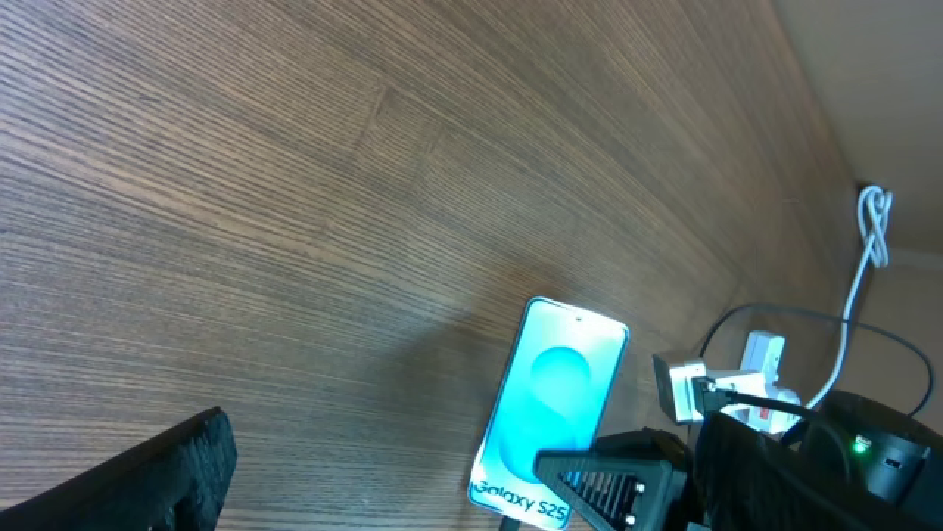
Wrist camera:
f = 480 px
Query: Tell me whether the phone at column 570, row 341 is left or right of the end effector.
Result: Confirmed: right.
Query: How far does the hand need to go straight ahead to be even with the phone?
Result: 7.8 in forward.
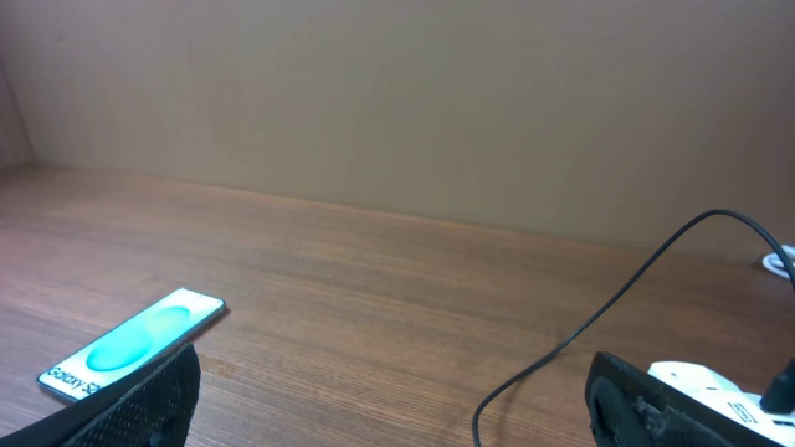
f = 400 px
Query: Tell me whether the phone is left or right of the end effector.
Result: Confirmed: left.
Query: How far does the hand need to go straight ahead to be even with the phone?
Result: 8.4 in forward.
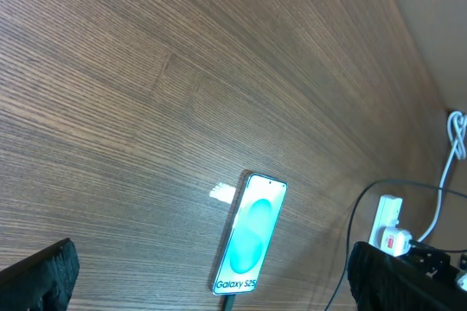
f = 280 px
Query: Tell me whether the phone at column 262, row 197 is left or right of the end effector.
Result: Confirmed: right.
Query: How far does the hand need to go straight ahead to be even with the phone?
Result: 8.1 in forward.
